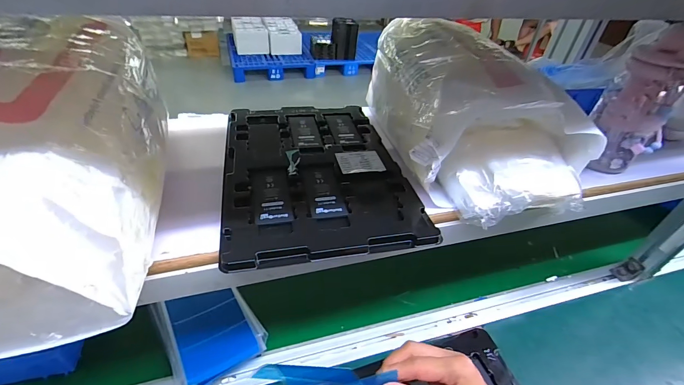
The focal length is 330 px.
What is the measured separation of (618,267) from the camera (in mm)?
640

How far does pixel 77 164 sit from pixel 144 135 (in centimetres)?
9.8

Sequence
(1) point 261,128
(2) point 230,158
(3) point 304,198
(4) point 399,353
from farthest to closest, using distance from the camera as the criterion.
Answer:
1. (1) point 261,128
2. (2) point 230,158
3. (3) point 304,198
4. (4) point 399,353

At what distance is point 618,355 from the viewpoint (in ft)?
1.677

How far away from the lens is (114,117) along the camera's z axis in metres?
0.291

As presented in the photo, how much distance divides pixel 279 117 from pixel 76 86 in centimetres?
29.2

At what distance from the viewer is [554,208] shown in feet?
1.338

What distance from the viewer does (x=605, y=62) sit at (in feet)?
1.852

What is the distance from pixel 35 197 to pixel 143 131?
0.134 m

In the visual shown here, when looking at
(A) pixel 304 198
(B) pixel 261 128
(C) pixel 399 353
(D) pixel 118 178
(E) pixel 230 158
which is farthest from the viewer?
(B) pixel 261 128

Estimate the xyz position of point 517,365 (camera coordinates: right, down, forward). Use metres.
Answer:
(0.264, 0.260, 0.498)

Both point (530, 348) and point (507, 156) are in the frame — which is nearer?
point (507, 156)

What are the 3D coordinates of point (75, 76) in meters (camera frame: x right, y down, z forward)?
(-0.240, -0.104, 0.293)

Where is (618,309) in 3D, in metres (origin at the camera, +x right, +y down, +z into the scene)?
(0.504, 0.214, 0.604)

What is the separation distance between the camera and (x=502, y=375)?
1.275 feet

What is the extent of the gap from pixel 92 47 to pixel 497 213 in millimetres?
470

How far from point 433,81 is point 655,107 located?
275 millimetres

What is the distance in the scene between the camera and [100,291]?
0.754 feet

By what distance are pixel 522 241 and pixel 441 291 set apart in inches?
8.95

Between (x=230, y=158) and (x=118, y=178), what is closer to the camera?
(x=118, y=178)

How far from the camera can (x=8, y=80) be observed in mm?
266

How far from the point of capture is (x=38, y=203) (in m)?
0.205

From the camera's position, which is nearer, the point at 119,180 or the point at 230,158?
the point at 119,180
